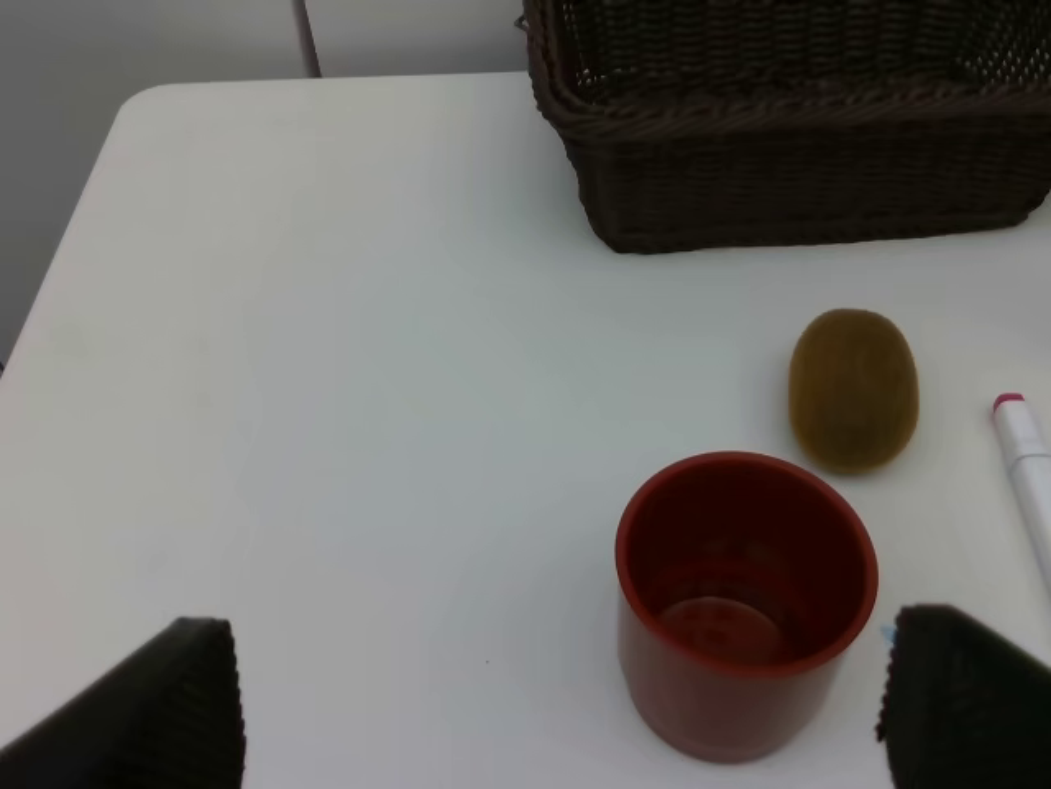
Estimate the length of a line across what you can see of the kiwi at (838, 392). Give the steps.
Actual size ≈ 5.5 cm
Edge pixels: (789, 392), (918, 392)
Size in pixels = 918 - 789 = 129 px
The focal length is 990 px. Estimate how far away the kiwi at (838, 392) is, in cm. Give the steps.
Depth = focal length × actual size / size in pixels = 990 × 5.5 / 129 = 42.2 cm
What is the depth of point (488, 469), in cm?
46.3
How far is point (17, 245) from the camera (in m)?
0.80
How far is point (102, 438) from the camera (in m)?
0.48
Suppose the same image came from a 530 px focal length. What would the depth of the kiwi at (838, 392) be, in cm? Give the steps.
Depth = focal length × actual size / size in pixels = 530 × 5.5 / 129 = 22.6 cm
